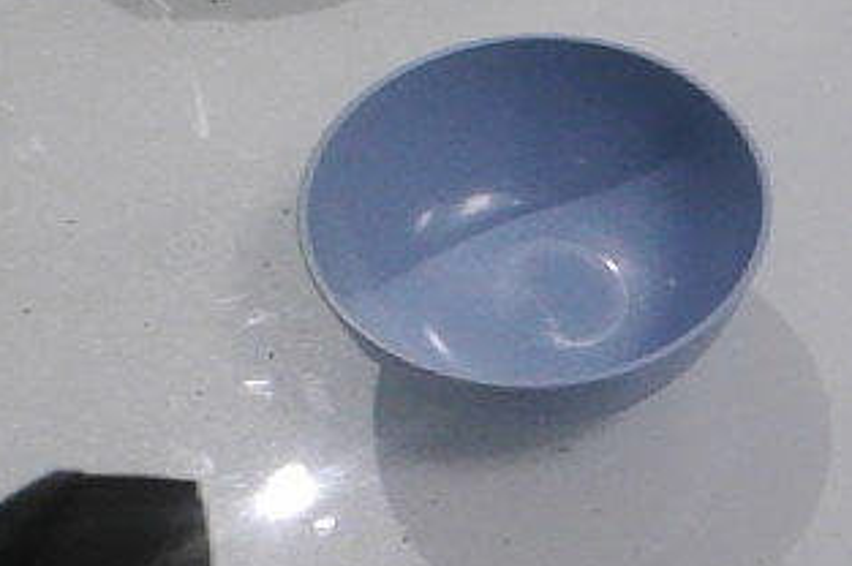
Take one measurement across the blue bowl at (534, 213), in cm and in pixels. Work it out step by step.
True size: about 13.2 cm
Edge pixels: (302, 186), (761, 247)
Size in the image = sqrt((761 - 302)^2 + (247 - 186)^2) = 463 px
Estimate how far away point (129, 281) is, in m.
0.43
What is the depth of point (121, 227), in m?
0.45
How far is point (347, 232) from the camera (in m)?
0.40
